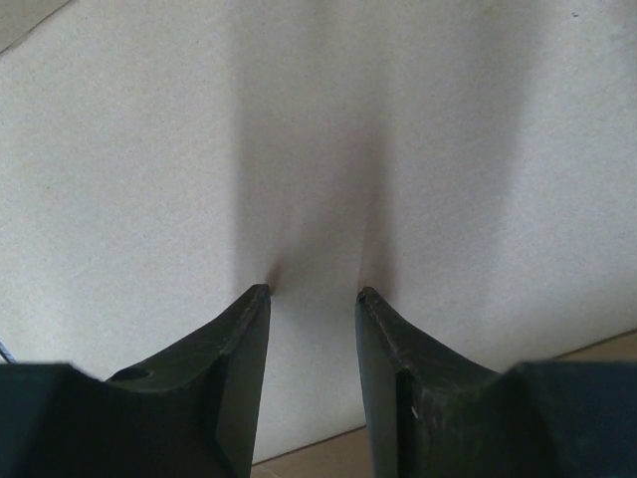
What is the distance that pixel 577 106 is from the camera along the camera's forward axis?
12.6cm

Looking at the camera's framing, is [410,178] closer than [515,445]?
No

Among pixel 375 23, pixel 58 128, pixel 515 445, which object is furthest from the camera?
pixel 58 128

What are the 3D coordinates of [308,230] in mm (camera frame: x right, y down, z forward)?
(-4, -3, 146)

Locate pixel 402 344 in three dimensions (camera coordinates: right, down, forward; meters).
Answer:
(0.018, 0.023, 0.092)

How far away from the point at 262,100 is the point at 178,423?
0.105 meters

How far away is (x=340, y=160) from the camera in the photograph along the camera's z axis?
0.138 meters

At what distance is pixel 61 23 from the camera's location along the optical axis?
134mm

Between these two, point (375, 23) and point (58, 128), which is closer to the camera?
point (375, 23)

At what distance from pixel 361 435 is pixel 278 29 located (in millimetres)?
148

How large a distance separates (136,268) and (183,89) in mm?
67

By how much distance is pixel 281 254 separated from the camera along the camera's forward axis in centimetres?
15.0

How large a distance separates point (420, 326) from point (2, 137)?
160 millimetres

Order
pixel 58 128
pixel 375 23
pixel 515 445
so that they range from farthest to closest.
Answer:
pixel 58 128, pixel 375 23, pixel 515 445

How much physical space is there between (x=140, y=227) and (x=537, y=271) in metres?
0.137

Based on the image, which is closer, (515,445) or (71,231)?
(515,445)

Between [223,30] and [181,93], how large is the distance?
0.023 metres

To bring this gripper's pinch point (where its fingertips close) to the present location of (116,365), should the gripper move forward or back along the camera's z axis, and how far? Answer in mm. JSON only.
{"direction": "forward", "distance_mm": 24}

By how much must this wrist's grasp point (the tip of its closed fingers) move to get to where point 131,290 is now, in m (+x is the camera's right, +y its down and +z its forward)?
(-0.067, -0.001, 0.012)

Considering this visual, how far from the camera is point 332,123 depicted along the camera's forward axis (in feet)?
0.442

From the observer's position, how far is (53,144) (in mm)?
147

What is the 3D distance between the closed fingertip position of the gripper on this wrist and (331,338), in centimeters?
2.1

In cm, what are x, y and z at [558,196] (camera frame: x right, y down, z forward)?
(7.5, -1.3, 13.4)

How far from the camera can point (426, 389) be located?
6.1cm

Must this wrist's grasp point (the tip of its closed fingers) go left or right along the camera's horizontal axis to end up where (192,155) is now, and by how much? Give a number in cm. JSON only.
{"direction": "left", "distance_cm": 3.9}

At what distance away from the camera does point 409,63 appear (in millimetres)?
127

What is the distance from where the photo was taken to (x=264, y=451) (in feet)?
0.586
